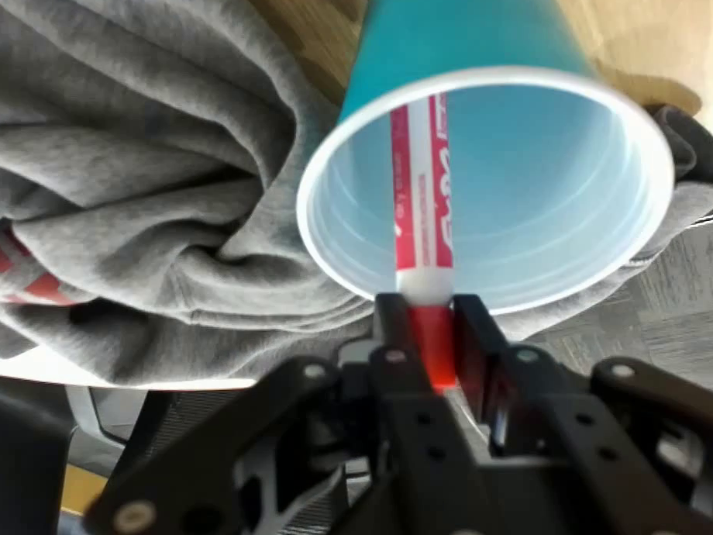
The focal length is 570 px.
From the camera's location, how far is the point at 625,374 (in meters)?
0.12

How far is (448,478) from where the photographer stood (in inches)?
3.29

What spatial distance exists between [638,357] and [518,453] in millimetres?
2050

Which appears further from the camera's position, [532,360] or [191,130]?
[191,130]

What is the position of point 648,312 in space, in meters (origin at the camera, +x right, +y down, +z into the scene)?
(0.849, 0.130, 1.718)

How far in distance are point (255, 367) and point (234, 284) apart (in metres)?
0.20

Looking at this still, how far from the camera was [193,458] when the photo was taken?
0.09m

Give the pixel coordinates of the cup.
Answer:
[455,36]

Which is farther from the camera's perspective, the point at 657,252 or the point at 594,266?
the point at 657,252

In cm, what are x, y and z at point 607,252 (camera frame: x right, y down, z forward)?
(7.3, -0.4, 17.0)

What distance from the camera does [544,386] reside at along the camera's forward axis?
0.380ft

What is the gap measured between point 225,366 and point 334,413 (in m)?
0.27

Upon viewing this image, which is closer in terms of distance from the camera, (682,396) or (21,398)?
(682,396)

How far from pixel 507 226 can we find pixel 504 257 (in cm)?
1.3

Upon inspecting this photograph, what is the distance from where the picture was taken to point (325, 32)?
239mm

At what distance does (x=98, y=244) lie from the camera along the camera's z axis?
0.21 metres

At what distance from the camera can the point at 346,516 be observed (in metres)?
0.09

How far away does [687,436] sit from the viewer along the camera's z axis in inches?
4.27
